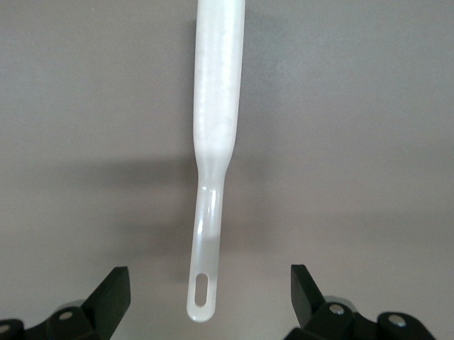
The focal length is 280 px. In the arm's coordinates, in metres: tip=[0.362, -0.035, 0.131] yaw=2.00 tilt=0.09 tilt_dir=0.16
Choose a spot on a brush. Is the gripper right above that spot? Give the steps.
Brush: at (216, 106)
Going straight down, the gripper lands at: (218, 216)
Gap right in the image ≈ 0.001 m
Gap up in the image ≈ 0.098 m
Image right, in the arm's axes = (cos(yaw), sin(yaw)) = (cos(2.00), sin(2.00)) = (-0.416, 0.909)
Image up, in the arm's axes = (-sin(yaw), cos(yaw)) = (-0.909, -0.416)
Move = gap right · image right + gap up · image up = 0.001 · (-0.416, 0.909) + 0.098 · (-0.909, -0.416) = (-0.089, -0.040) m
Goal = tip + move = (0.362, -0.035) + (-0.089, -0.040) = (0.273, -0.075) m
Distance to move = √((-0.089)² + (-0.040)²) = 0.098 m
Lined up (within 0.02 m)? 0.098 ≥ 0.02, so no
